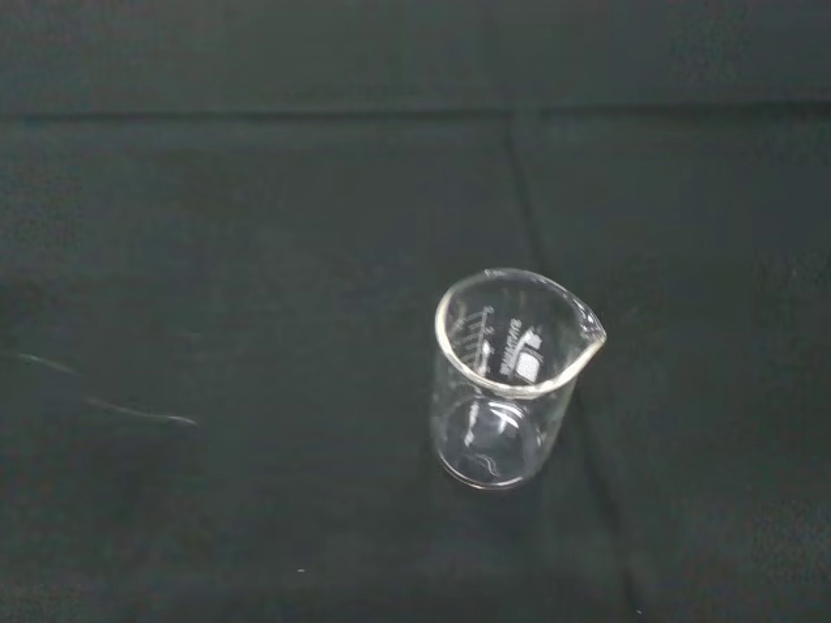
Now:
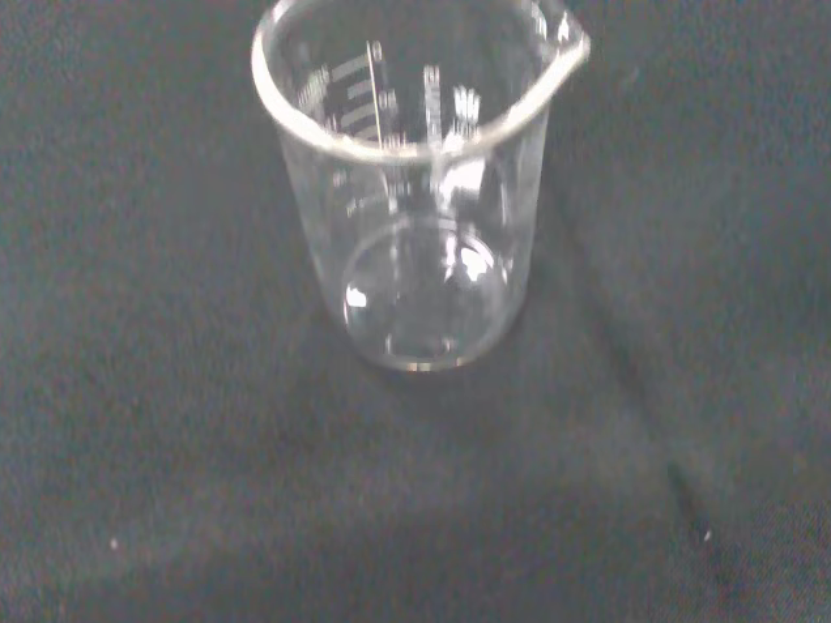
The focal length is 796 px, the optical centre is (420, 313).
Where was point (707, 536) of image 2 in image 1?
[639, 612]
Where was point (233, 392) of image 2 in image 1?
[371, 488]
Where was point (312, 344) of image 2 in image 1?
[420, 464]
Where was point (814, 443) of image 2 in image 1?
[710, 568]
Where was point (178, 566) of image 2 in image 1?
[338, 587]
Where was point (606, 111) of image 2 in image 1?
[612, 336]
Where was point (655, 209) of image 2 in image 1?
[635, 407]
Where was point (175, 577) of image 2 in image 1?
[337, 594]
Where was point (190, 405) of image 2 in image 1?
[345, 492]
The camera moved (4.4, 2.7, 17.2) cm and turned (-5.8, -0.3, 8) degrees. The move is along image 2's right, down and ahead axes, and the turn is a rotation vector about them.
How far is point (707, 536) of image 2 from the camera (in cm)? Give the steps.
In image 1: (639, 612)
Lens distortion: small
Without the rotation = (639, 612) rotated by (5.8, 0.3, -8) degrees = (670, 492)
Shift in y = 492 − 536 = -44 px
Pixels from centre = 492 − 313 = 179 px
Depth = (focal length × move down − pixels from centre × move ahead) / shift = (796 × 2.7 − 179 × 17.2) / (-44) = (2149.2 − 3078.8) / (-44) = -929.6 / (-44) = 21.1 cm
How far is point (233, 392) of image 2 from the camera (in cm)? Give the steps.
In image 1: (371, 488)
Lens distortion: small
Without the rotation = (371, 488) rotated by (5.8, 0.3, -8) degrees = (395, 410)
Shift in x = 395 − 233 = 162 px
Pixels from centre = 395 − 420 = -25 px
Depth = (focal length × move right − pixels from centre × move ahead) / shift = (796 × 4.4 − (-25) × 17.2) / 162 = (3502.4 − (-430)) / 162 = 3932.4 / 162 = 24.3 cm
